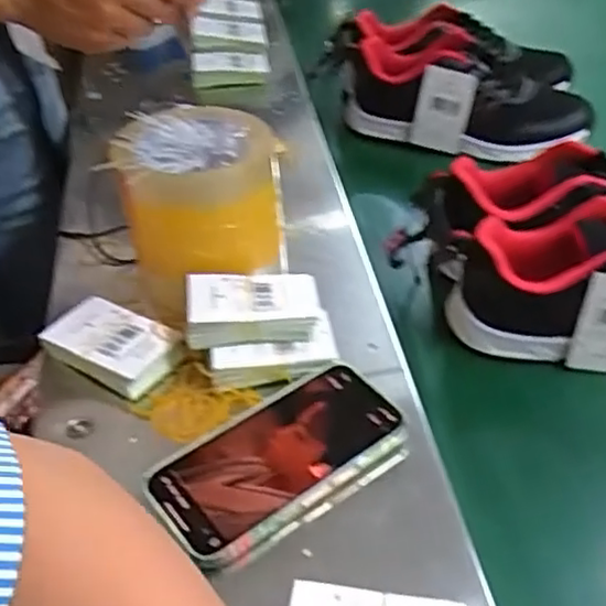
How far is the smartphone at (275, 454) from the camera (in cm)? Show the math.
Opposite edges: (173, 536), (387, 398)
True size across the view ≈ 15.3 cm
Size in pixels = √((387 - 173)² + (536 - 398)²) = 255 px
Focal length ≈ 730 px
Distance from the camera = focal length · true size / size in pixels = 730 · 15.3 / 255 = 43.8 cm
